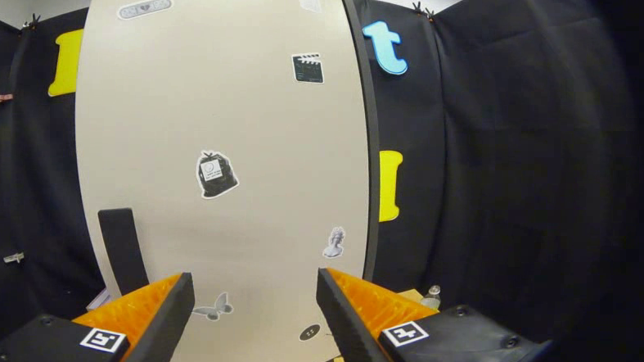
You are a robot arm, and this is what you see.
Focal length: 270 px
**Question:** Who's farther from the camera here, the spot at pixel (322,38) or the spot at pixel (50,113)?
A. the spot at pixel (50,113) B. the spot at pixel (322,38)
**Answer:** A.

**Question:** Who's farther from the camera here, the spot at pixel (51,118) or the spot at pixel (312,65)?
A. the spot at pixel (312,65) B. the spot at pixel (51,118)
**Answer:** B.

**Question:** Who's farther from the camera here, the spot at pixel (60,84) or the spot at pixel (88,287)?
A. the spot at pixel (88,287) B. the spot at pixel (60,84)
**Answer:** A.

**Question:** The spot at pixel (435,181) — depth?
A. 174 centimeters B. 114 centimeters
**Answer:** B.

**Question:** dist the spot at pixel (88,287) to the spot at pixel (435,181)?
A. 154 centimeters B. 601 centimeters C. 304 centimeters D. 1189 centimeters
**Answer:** A.

